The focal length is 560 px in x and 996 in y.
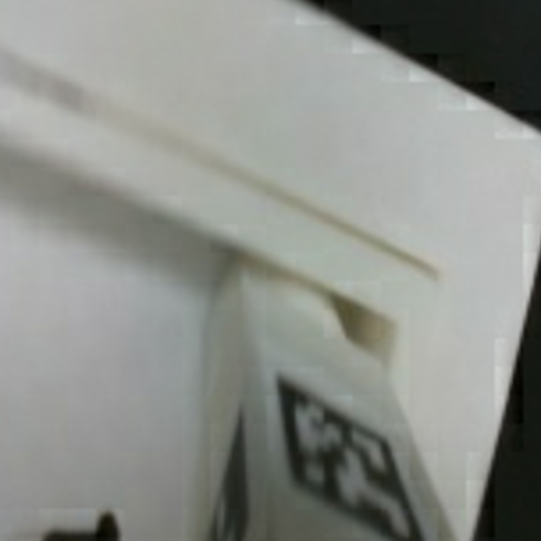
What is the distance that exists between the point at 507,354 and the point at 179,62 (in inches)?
2.93

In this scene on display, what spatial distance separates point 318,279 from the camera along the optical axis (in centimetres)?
11.3

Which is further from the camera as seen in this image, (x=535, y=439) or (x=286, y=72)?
(x=535, y=439)

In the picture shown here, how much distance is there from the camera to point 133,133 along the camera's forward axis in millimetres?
108

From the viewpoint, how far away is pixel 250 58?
0.350 ft

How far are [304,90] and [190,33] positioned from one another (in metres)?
0.022

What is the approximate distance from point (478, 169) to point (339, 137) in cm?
2.8

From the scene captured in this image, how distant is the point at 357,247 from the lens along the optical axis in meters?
0.112

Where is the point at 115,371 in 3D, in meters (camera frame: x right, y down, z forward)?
(-0.037, 0.014, 0.138)

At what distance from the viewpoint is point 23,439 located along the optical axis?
13.8cm

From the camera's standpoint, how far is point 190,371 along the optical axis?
0.138 metres

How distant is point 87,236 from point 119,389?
2.2 centimetres

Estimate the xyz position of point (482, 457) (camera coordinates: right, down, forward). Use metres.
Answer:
(0.045, 0.023, 0.119)

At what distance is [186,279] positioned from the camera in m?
0.135

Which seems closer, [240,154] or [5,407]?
[240,154]

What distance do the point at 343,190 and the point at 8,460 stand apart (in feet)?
0.292

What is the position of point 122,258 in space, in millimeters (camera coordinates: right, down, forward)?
(-34, -2, 134)

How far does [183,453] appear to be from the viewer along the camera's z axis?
141mm

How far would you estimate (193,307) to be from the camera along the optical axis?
0.447 feet

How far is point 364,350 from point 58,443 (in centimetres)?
7.6

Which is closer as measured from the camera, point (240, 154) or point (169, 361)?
point (240, 154)
